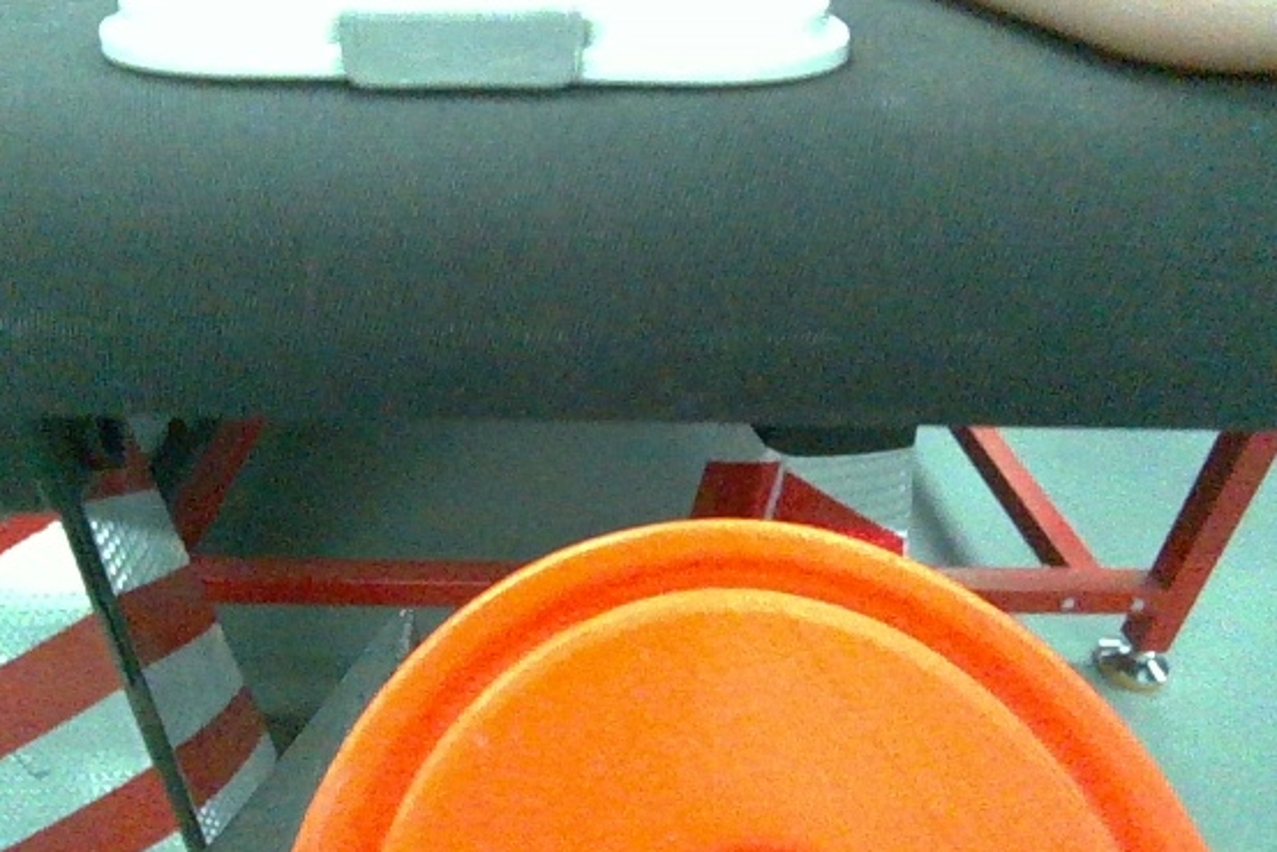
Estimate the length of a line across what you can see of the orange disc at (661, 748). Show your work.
True span ≈ 5.5 cm
Endpoints: (345, 748), (1139, 748)
Span in pixels = 1139 - 345 = 794 px
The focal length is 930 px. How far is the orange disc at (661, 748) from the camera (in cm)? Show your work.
Depth = focal length × true span / span in pixels = 930 × 5.5 / 794 = 6.4 cm
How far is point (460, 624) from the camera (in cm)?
6.8
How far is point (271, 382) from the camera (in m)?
0.24
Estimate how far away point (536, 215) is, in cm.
20.8
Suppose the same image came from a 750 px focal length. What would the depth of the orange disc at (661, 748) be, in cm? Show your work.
Depth = focal length × true span / span in pixels = 750 × 5.5 / 794 = 5.2 cm
